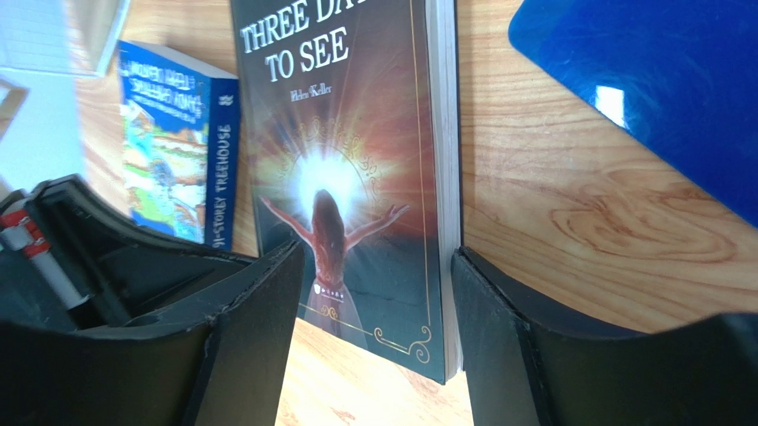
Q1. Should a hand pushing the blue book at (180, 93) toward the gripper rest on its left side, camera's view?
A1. yes

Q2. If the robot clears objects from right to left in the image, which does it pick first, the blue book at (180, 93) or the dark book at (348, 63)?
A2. the dark book

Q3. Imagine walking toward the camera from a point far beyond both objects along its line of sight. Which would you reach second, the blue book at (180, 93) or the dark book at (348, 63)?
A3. the dark book

